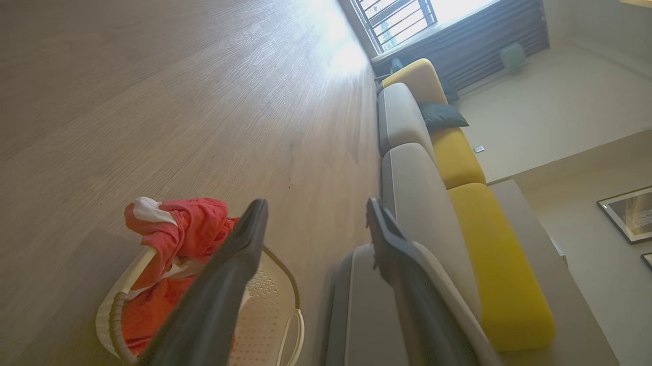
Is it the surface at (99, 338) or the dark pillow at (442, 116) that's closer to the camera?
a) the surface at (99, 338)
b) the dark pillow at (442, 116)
a
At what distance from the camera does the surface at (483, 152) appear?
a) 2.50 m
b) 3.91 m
a
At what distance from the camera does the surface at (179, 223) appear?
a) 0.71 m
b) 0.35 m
b
